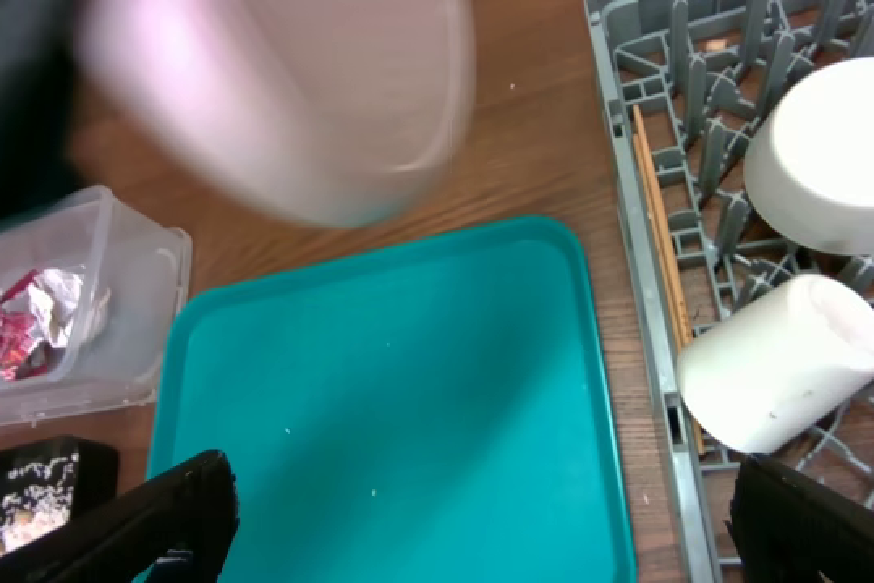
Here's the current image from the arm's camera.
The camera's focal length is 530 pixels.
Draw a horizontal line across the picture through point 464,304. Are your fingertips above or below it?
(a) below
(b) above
(a) below
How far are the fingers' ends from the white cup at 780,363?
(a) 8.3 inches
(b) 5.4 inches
(a) 8.3 inches
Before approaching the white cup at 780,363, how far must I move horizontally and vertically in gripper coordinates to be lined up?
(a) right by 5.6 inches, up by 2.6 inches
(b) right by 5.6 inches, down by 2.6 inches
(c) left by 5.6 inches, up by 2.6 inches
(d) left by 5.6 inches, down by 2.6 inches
(b) right by 5.6 inches, down by 2.6 inches
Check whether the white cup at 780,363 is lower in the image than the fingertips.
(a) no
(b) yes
(a) no
